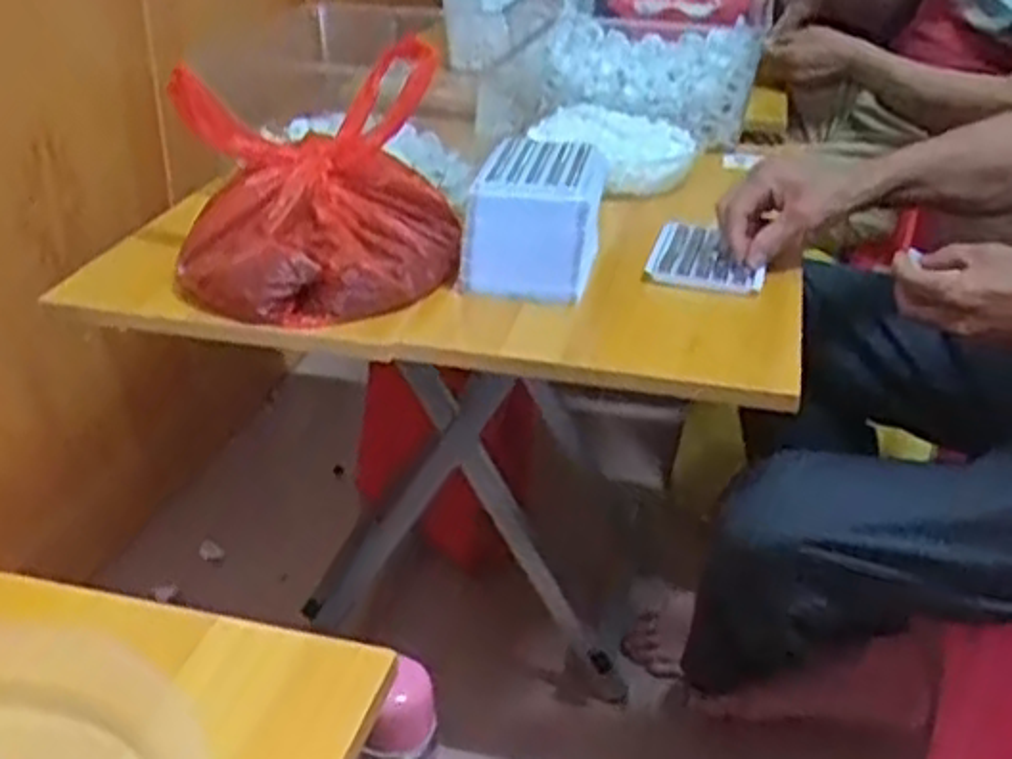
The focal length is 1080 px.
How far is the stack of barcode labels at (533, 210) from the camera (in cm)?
89.8
